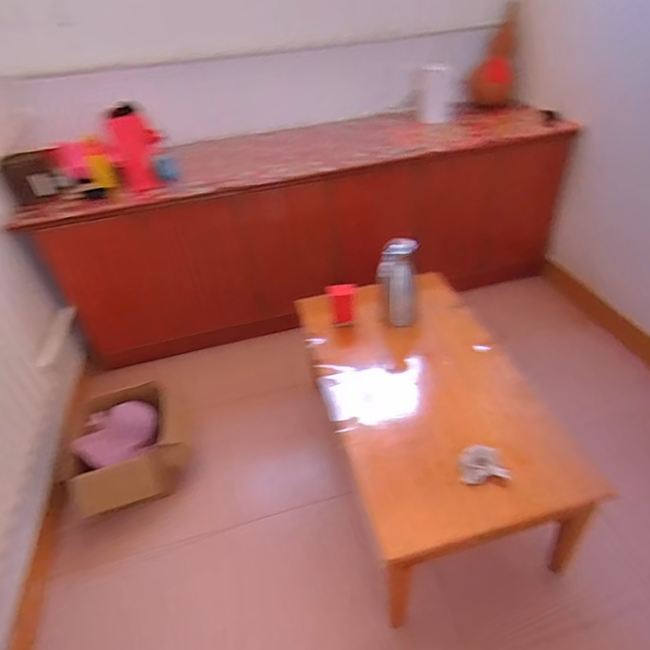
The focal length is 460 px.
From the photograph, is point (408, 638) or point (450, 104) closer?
point (408, 638)

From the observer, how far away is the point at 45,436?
1586 millimetres

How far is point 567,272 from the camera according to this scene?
2509 millimetres

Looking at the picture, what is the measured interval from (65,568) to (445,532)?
1183mm

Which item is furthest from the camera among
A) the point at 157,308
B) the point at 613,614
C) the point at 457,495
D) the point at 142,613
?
the point at 157,308

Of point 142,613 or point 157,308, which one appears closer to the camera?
point 142,613

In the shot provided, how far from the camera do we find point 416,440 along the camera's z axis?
127.5cm

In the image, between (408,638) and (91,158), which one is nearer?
(408,638)

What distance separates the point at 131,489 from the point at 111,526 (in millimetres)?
125

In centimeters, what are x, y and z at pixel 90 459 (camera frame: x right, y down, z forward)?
(-80.8, 46.7, 161.8)

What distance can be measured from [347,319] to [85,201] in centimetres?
119.6

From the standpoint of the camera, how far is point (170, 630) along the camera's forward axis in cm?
132.8

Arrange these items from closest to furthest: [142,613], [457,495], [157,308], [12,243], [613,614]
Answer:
1. [457,495]
2. [613,614]
3. [142,613]
4. [12,243]
5. [157,308]

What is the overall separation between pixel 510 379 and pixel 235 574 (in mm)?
1018

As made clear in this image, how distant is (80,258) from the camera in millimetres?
2055

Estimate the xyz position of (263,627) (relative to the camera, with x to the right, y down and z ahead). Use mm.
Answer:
(-171, 852, 1268)

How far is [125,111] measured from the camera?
73.67 inches

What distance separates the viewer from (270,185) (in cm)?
200.8

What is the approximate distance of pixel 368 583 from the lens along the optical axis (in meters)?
1.256

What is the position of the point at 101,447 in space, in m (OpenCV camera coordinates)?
(-0.781, 0.435, 1.645)

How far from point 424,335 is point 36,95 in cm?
217.8

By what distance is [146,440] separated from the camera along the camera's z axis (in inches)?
66.87

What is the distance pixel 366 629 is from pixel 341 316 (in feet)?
3.299
